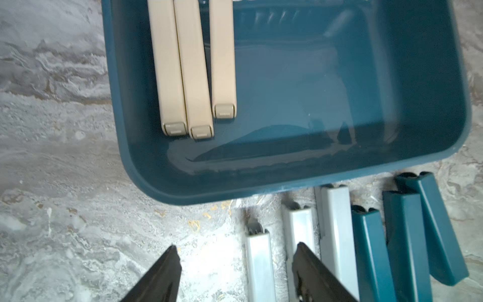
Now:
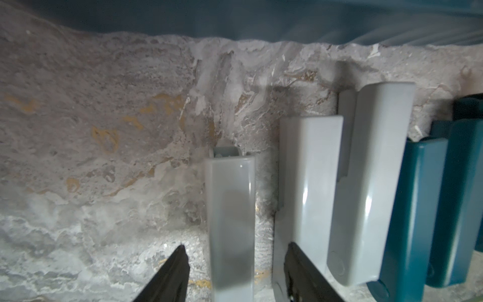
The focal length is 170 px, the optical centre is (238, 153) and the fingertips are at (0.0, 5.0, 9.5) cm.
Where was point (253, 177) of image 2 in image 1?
[270, 239]
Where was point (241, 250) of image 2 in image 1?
[266, 286]
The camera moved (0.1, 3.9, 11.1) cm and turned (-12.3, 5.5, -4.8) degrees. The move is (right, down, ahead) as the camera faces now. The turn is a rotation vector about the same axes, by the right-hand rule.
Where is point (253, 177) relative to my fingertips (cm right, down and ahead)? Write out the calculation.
In image 1: (270, 239)
Lens distortion: small, but non-square pixels can throw off triangulation
Estimated depth ≈ 9.1 cm
Right of the camera = (x − centre x) × depth / focal length = (253 − 238) × 9.1 / 170 = 0.8 cm
Down from the camera = (y − centre y) × depth / focal length = (177 − 153) × 9.1 / 170 = 1.3 cm
Offset = (right, down, depth) − fingertips = (0.8, 1.3, 9.1) − (0.0, 5.0, 9.5) = (0.8, -3.7, -0.4) cm
Is that point where the fingertips would close? no
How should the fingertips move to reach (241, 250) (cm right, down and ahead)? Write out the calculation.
In image 1: (266, 286)
Lens distortion: small, but non-square pixels can throw off triangulation
Estimated depth ≈ 9.7 cm
Right of the camera ≈ 0.2 cm
Down from the camera ≈ 5.2 cm
Offset = (right, down, depth) − fingertips = (0.2, 5.2, 9.7) − (0.0, 5.0, 9.5) = (0.2, 0.2, 0.2) cm
Is that point where the fingertips would close? yes
